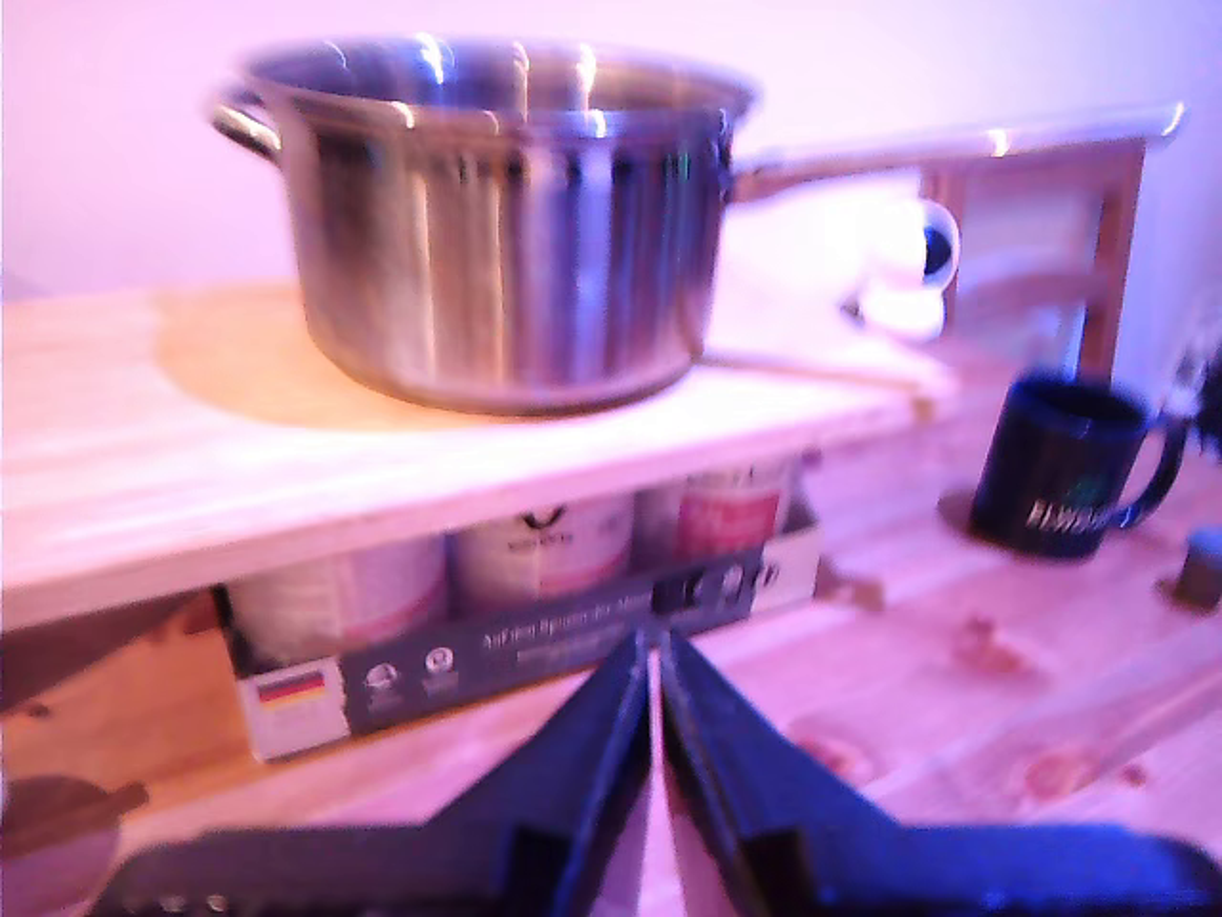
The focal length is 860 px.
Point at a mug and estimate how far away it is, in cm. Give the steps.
Location: (1066, 440)
Edge pixels: (1051, 556), (1107, 389)
Size in pixels = sqrt((1107 - 1051)**2 + (556 - 389)**2) = 176 px
Actual size ~ 11.3 cm
Depth = focal length * actual size / size in pixels = 860 * 11.3 / 176 = 55.2 cm
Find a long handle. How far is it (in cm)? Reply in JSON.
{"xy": [760, 180], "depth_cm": 39.9}
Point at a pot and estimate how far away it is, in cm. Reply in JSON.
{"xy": [506, 205], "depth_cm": 32.8}
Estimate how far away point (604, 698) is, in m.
0.106
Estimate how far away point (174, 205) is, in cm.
54.0
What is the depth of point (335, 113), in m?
0.320
